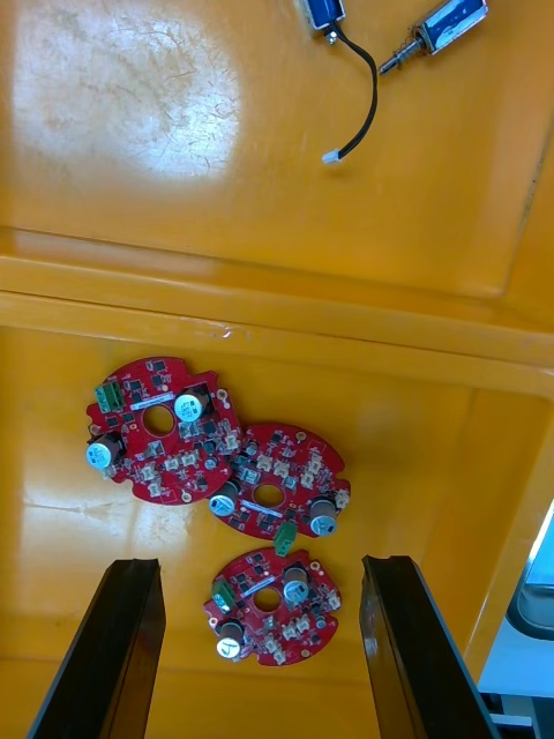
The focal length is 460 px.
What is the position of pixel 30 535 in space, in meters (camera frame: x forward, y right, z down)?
(0.297, -0.156, 0.117)

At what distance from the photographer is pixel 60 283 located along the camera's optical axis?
0.615ft

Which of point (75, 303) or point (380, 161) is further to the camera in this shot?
point (380, 161)

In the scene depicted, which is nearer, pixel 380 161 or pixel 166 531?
pixel 380 161

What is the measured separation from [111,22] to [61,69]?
0.108ft

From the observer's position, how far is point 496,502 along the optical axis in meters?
0.260

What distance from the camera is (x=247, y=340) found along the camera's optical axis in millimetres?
197

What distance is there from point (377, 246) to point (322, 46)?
10.2 cm

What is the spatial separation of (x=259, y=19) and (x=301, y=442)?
223 millimetres

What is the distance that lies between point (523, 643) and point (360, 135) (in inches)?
15.06

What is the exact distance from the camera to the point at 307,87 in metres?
0.226

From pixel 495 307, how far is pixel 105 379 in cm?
22.7

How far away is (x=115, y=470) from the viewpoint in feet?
0.908

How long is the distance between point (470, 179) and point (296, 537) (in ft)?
0.776

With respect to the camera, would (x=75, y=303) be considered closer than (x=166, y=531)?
Yes

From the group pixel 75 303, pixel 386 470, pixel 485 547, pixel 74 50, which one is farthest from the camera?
pixel 386 470

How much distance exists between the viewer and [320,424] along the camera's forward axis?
281 millimetres

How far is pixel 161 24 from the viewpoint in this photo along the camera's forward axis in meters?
0.216

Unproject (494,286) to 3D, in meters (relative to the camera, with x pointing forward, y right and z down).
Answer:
(0.260, 0.132, -0.041)

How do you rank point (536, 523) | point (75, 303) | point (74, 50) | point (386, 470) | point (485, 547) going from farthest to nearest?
point (386, 470), point (485, 547), point (536, 523), point (74, 50), point (75, 303)

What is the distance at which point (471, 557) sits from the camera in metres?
0.272

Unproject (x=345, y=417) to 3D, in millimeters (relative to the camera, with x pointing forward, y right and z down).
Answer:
(280, 49, 37)

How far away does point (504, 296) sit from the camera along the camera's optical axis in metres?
0.261
